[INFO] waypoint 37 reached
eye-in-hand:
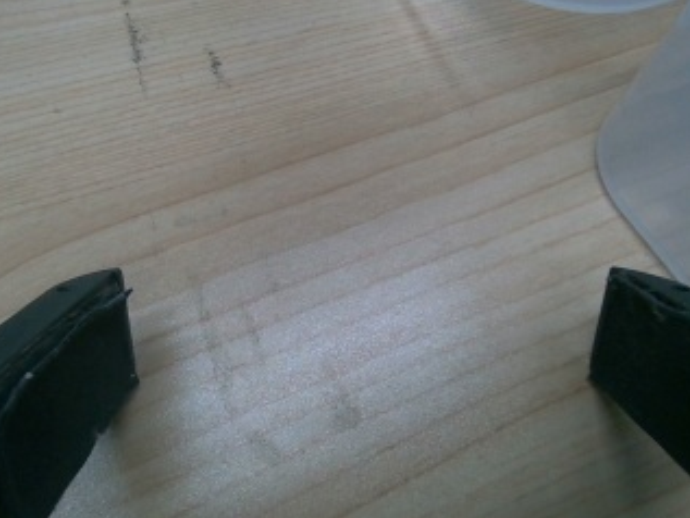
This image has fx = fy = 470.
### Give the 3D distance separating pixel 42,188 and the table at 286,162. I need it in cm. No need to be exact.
6

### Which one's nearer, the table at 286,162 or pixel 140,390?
pixel 140,390

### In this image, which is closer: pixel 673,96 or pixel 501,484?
pixel 501,484

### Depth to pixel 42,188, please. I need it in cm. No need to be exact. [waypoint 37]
11

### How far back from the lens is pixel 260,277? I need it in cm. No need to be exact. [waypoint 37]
11

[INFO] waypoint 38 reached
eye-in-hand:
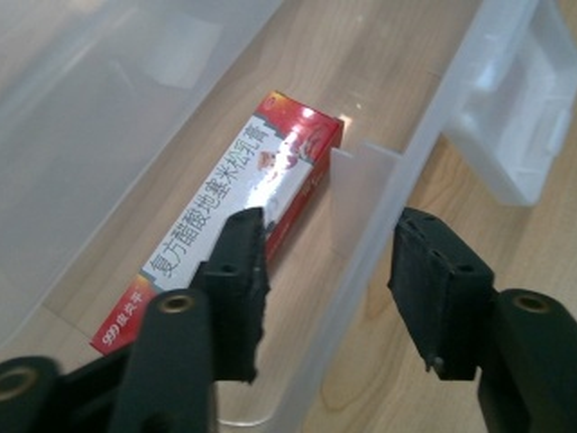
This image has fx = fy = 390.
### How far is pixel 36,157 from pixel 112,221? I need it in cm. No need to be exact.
7

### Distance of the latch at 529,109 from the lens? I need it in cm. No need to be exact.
14

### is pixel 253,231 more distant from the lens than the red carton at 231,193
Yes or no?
no

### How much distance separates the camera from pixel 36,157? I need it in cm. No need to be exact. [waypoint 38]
22

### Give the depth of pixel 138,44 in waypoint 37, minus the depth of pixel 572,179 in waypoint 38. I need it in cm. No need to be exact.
-6

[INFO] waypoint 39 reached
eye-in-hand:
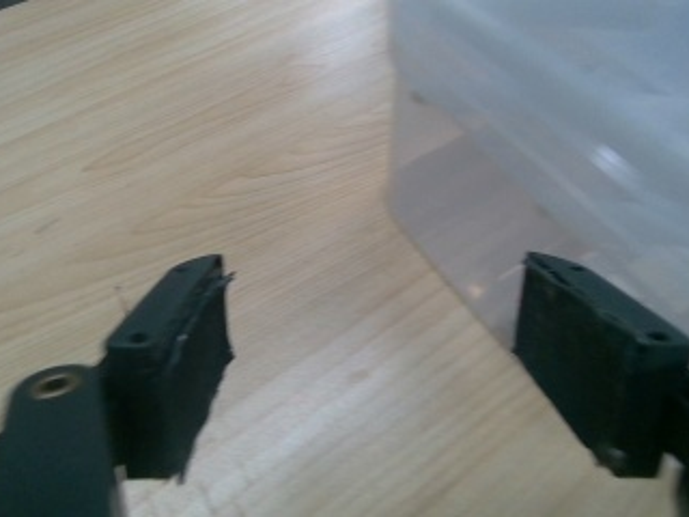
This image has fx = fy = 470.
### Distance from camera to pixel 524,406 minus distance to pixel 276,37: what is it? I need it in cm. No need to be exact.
-12

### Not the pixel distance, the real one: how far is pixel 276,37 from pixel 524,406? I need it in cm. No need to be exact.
26

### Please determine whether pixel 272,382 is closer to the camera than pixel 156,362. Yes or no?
no

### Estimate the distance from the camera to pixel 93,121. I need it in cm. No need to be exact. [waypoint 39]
27

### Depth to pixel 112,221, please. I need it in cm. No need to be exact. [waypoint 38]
20

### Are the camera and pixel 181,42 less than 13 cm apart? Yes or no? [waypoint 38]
no

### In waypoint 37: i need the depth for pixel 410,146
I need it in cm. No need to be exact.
13

